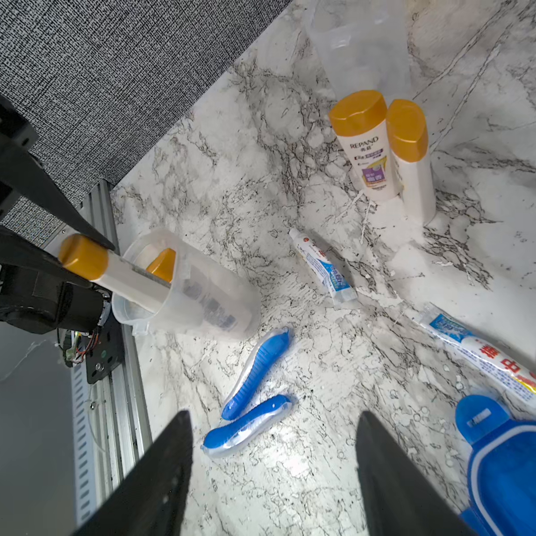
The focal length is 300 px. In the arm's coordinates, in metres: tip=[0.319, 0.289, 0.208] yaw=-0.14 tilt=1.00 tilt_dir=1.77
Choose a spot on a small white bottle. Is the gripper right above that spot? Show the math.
Small white bottle: at (136, 283)
Going straight down, the gripper lands at: (382, 423)
Error right in the image ~ -0.143 m
Error up in the image ~ 0.088 m
Image right, in the arm's axes = (cos(yaw), sin(yaw)) = (cos(-0.14), sin(-0.14)) = (0.990, -0.140)
Image up, in the arm's axes = (-sin(yaw), cos(yaw)) = (0.140, 0.990)
Move = error right * image right + error up * image up = -0.143 * (0.990, -0.140) + 0.088 * (0.140, 0.990) = (-0.129, 0.107) m
Goal = tip + move = (0.319, 0.289) + (-0.129, 0.107) = (0.190, 0.396) m
Length of the move = sqrt((-0.129)**2 + 0.107**2) = 0.168 m
Lined up (within 0.02 m)? 0.168 >= 0.02, so no
